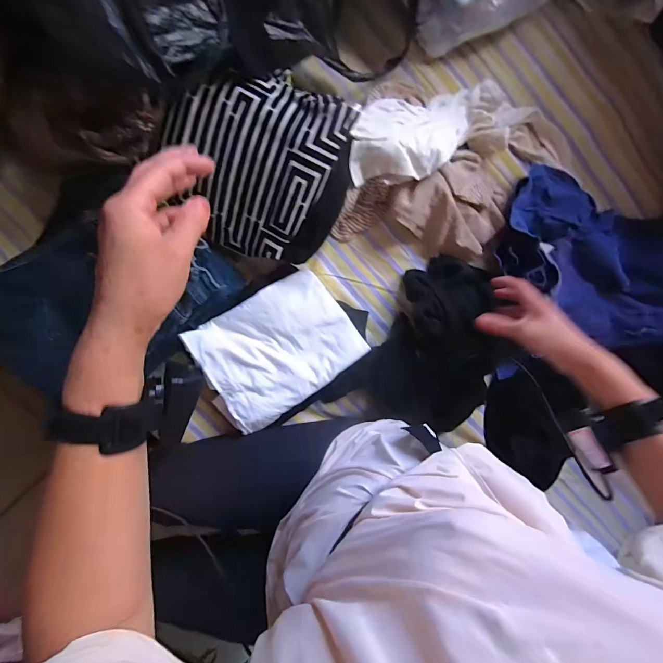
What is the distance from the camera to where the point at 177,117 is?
0.463 m

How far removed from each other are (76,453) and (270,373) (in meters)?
0.341

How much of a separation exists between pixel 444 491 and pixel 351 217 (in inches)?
16.59

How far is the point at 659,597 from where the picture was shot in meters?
0.212

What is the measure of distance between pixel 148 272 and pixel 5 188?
52.3 centimetres

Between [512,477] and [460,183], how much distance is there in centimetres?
41.5

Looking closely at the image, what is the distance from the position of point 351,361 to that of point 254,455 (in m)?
0.281

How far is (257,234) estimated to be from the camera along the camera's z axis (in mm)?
525

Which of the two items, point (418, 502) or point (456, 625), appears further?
point (418, 502)

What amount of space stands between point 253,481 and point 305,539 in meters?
0.280

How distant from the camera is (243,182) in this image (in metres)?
0.488

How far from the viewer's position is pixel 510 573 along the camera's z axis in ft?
0.762

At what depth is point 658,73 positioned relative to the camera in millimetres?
593

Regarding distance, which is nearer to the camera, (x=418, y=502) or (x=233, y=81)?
(x=418, y=502)

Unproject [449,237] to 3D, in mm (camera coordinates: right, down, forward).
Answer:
(192, -152, 578)

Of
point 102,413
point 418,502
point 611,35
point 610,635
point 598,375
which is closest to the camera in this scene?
point 610,635

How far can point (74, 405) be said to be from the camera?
0.765ft

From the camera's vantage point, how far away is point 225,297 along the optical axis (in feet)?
1.791

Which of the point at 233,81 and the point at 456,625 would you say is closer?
the point at 456,625

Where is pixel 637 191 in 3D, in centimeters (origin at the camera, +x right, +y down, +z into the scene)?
(54.1, -24.7, 63.2)

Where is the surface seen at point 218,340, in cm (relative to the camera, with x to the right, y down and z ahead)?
(-17.4, 1.4, 55.1)

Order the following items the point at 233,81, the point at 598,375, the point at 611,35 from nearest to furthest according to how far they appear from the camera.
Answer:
the point at 598,375
the point at 233,81
the point at 611,35

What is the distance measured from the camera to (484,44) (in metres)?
0.569
